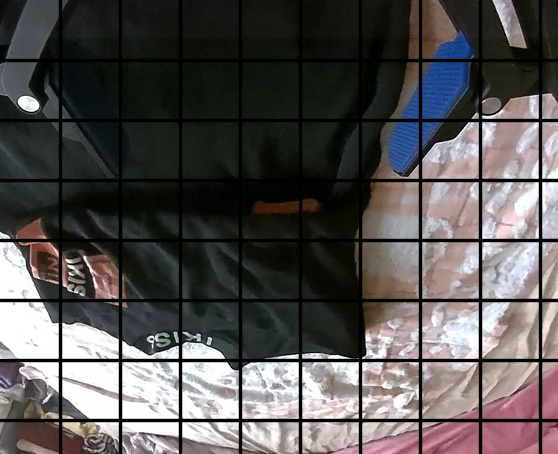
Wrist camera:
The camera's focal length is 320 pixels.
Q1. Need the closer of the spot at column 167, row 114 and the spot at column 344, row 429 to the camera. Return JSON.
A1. {"result": "spot at column 167, row 114"}

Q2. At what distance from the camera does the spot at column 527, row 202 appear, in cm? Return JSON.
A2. {"result_cm": 21.3}

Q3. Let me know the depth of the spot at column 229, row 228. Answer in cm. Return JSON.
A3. {"result_cm": 22.3}

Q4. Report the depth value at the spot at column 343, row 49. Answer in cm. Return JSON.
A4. {"result_cm": 15.1}

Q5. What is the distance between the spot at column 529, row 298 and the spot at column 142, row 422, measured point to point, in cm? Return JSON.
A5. {"result_cm": 92.0}

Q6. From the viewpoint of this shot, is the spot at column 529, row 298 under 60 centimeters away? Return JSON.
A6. {"result": true}

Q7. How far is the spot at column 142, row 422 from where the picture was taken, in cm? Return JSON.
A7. {"result_cm": 70.9}

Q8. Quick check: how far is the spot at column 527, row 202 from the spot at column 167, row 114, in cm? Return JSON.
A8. {"result_cm": 28.5}

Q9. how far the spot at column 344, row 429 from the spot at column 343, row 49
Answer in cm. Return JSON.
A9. {"result_cm": 70.7}

